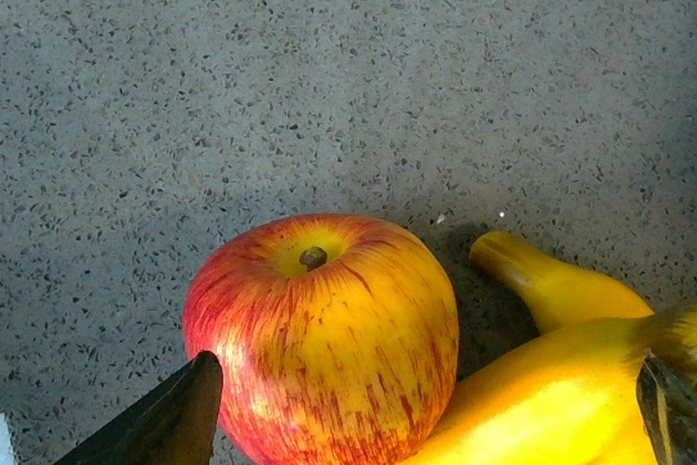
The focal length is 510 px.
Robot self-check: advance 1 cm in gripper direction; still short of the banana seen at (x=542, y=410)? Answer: yep
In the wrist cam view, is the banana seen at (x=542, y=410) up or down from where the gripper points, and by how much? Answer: down: 3.4 cm
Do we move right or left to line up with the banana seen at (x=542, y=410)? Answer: right
